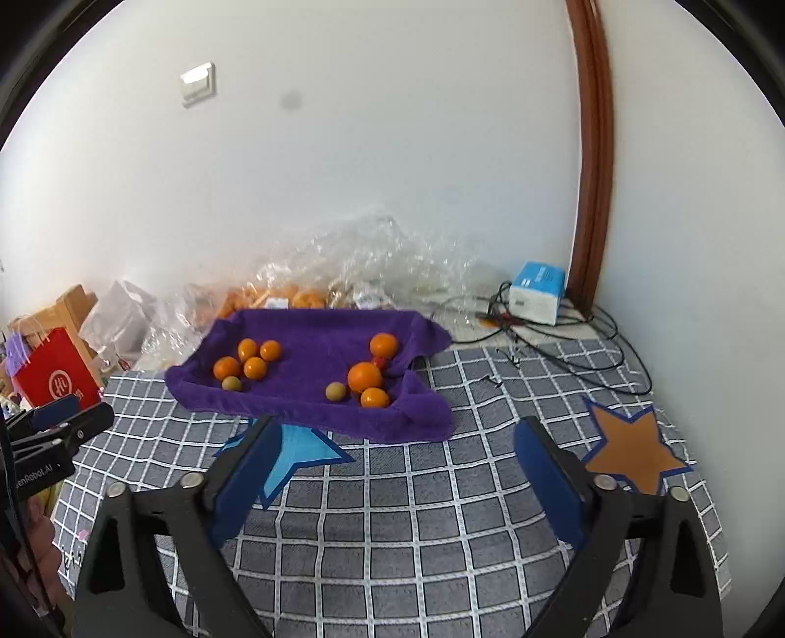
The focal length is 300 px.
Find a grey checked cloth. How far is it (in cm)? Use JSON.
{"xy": [412, 539], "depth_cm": 22.3}
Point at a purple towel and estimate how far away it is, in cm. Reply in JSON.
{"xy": [323, 344], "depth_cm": 46.5}
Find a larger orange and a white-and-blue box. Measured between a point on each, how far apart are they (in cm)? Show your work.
Larger orange: at (363, 375), depth ~ 35.3 cm
White-and-blue box: at (538, 286), depth ~ 47.6 cm
Difference in the image plane ~ 30.9 cm
Depth difference = 47.6 - 35.3 = 12.3 cm
Straight-line distance = sqrt(difference in the image plane**2 + depth difference**2) = sqrt(30.9**2 + 12.3**2) = 33.3 cm
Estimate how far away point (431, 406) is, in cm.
31.3
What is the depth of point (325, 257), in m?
0.555
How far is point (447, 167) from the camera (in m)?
0.503
